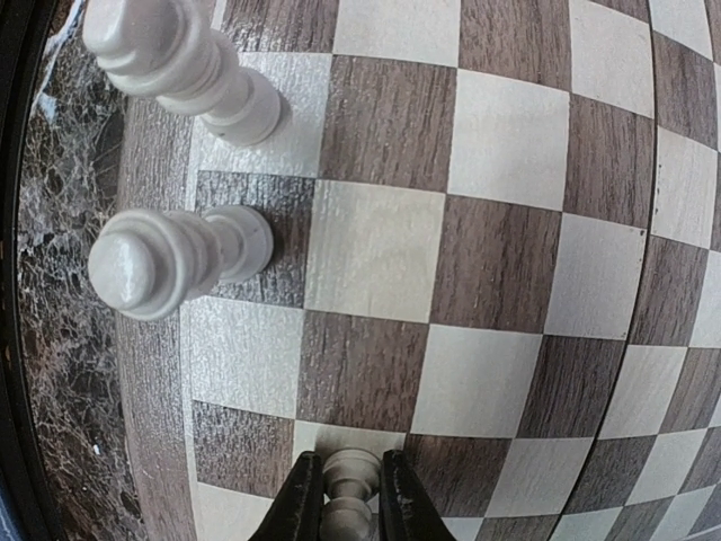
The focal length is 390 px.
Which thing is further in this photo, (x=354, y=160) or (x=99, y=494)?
(x=99, y=494)

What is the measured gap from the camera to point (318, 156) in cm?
8.5

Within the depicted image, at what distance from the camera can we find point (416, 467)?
0.096 meters

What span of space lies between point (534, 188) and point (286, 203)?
0.059 m

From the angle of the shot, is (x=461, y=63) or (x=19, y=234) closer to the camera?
(x=461, y=63)

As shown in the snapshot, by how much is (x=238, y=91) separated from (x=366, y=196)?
3.7cm

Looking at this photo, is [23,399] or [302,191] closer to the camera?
[302,191]

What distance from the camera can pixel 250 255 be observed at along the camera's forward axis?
77mm

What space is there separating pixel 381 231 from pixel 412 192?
0.011 m

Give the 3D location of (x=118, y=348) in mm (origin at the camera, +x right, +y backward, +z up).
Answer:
(-67, -96, -22)

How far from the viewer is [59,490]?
5.50 inches

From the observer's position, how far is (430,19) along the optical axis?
0.256 feet

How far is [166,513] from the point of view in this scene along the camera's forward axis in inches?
4.14

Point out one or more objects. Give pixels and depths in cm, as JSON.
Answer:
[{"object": "board", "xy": [496, 225], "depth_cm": 8.5}]

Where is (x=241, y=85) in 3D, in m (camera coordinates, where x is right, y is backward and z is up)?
(-0.020, -0.064, 0.035)

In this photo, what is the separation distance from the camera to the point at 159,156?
0.286ft

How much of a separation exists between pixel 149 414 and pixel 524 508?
118 millimetres

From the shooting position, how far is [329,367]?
3.65 inches
